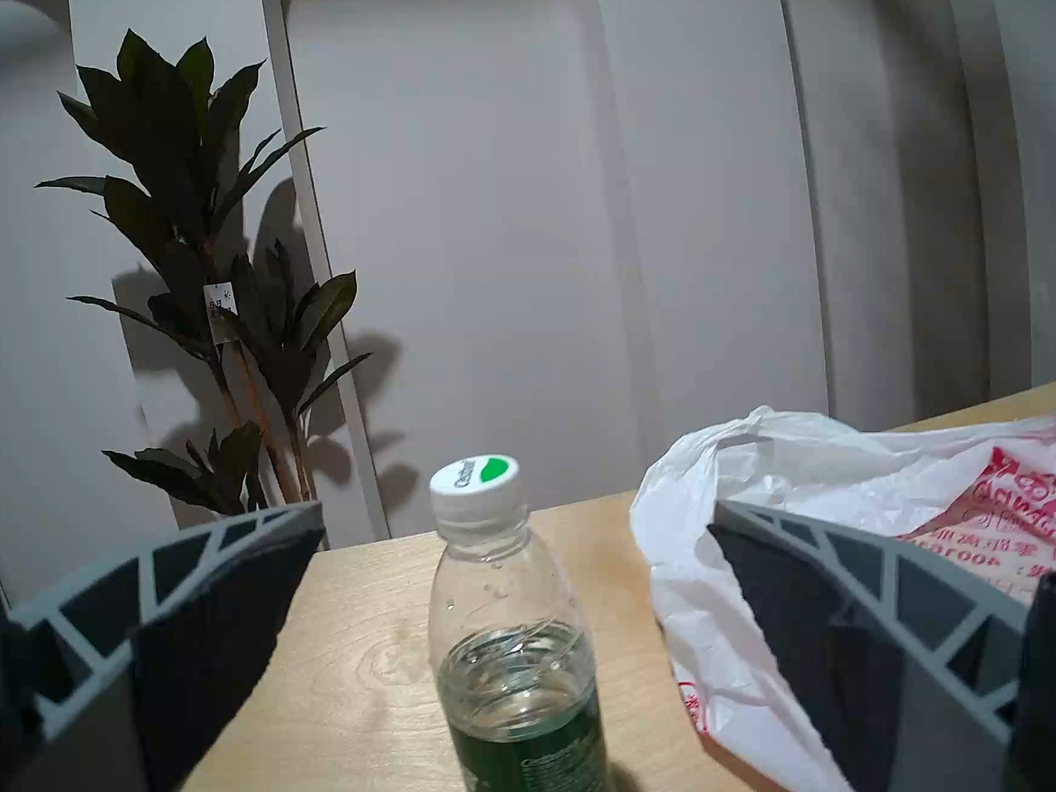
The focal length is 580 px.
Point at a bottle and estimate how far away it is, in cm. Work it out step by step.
Pixel: (525, 696)
Edge pixels: (439, 698), (594, 653)
Size in pixels = √((594 − 439)² + (698 − 653)²) = 161 px
Real size ≈ 5.7 cm
Distance from the camera = focal length × real size ÷ size in pixels = 580 × 5.7 ÷ 161 = 20.5 cm
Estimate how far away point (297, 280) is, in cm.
139.0
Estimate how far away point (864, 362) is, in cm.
183.5
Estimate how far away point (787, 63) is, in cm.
145.9
